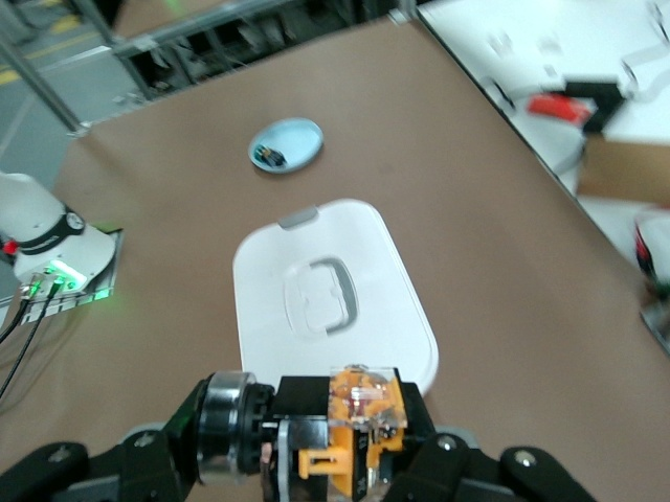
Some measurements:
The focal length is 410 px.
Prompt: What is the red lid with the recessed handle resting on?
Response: The lid with the recessed handle is white, not red, and it is on a container on the brown table.

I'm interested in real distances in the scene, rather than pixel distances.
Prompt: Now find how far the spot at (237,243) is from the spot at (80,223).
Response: ~13.3 in

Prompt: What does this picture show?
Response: A robot gripper with black and orange parts is above a brown table holding a white lidded container and a small pale-blue dish, with a white robot base at the left.

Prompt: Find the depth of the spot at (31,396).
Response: ~29.7 in

